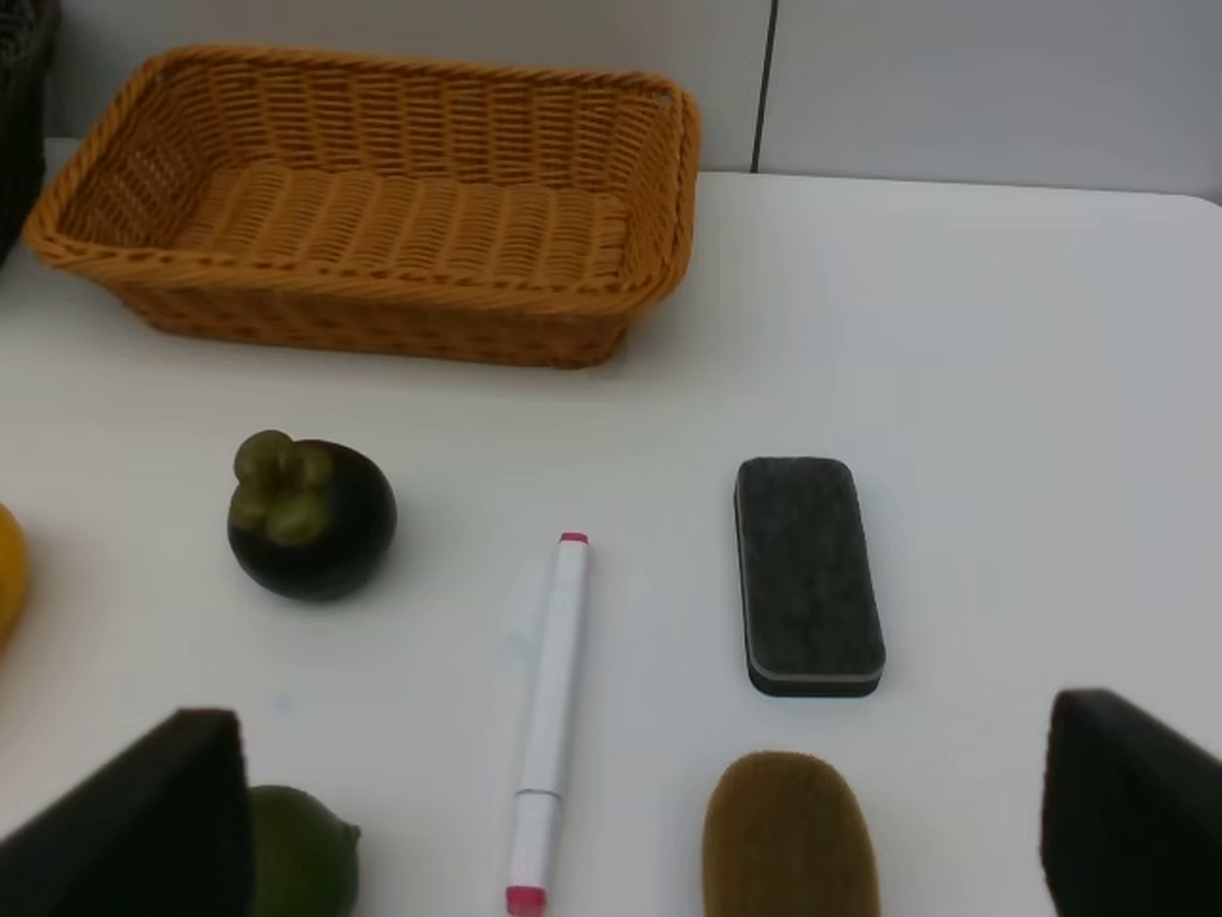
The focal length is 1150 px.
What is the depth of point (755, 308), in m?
0.584
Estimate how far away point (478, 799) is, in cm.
40.0
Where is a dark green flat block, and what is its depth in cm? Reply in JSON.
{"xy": [806, 575], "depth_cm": 44.8}
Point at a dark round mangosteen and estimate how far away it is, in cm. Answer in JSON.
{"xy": [310, 518], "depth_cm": 41.8}
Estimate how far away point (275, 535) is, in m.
0.418
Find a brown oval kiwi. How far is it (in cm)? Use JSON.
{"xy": [787, 841], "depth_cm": 34.8}
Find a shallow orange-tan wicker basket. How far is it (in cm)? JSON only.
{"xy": [365, 325], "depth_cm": 52.6}
